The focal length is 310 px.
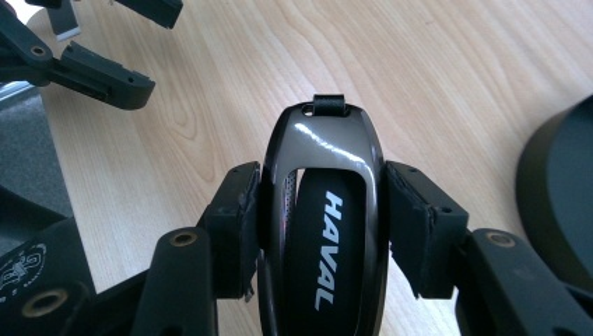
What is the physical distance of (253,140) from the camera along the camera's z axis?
224 mm

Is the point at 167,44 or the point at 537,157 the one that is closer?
the point at 537,157

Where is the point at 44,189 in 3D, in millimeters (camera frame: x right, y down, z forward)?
(-735, 65, 880)

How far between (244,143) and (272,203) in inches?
5.67

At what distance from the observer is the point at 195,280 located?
0.181 feet

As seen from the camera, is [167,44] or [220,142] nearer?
[220,142]

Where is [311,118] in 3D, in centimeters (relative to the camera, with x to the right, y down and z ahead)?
(0.4, -1.4, 9.0)

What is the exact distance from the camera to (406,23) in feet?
0.804

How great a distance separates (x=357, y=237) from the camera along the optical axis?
84 mm

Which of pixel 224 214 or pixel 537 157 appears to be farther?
pixel 537 157

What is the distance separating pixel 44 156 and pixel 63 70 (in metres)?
1.002

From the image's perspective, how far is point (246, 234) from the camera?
7.5 centimetres

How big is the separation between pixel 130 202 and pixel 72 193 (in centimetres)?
4.7

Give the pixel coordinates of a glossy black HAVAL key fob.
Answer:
(322, 231)

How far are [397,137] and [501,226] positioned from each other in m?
0.088

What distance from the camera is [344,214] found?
8.4 centimetres

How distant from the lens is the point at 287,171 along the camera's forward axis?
8.5 cm

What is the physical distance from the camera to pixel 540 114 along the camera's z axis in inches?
8.58
